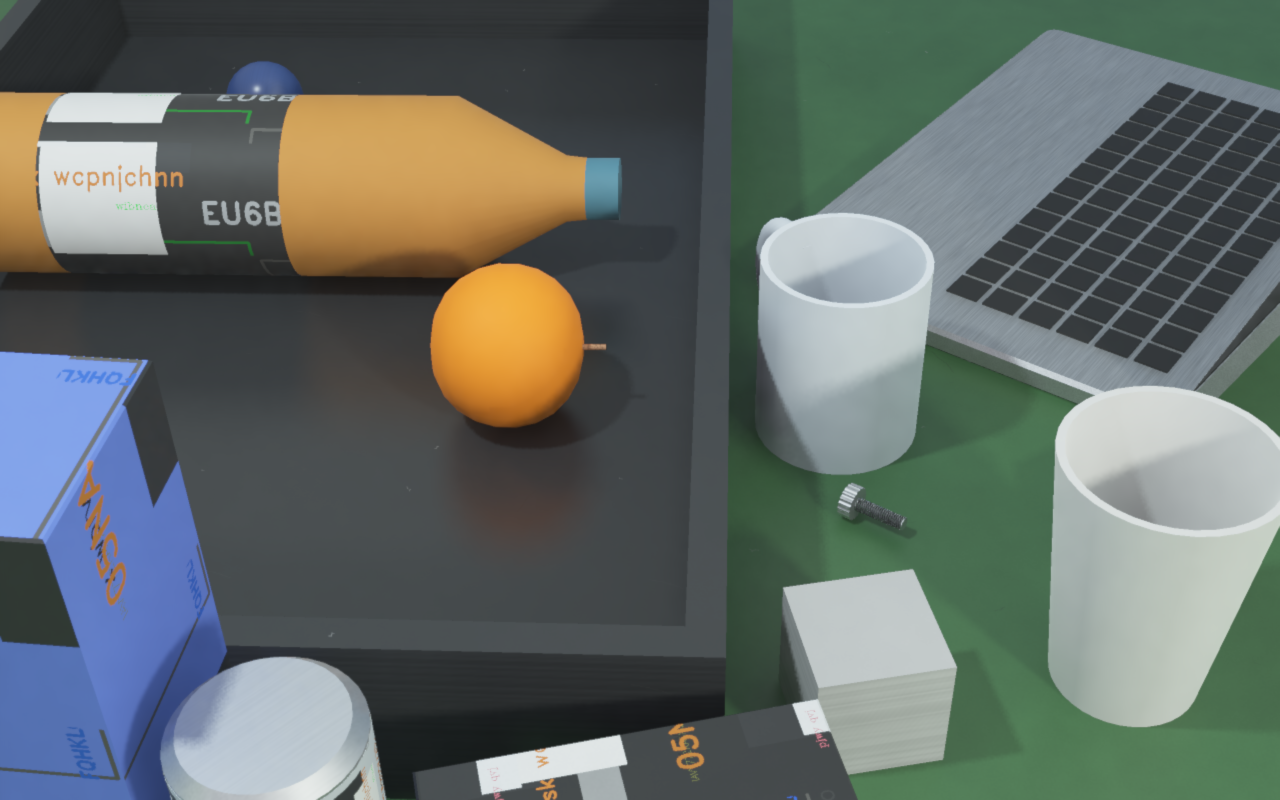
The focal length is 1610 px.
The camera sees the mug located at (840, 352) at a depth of 0.646 metres.
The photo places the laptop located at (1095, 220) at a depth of 0.816 metres.
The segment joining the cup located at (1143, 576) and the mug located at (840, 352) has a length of 0.168 metres.
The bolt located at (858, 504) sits 0.657 metres from the camera.
